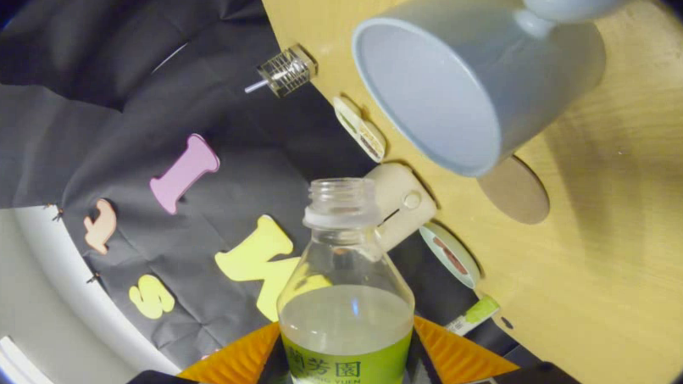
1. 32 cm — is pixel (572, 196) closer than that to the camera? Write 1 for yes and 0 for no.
1
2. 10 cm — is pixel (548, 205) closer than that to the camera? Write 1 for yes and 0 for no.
0
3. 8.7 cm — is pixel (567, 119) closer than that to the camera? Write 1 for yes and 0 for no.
0
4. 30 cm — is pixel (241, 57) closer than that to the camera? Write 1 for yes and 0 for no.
0
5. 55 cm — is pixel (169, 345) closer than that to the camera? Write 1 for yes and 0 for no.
0
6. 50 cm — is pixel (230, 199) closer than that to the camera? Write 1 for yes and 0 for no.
0
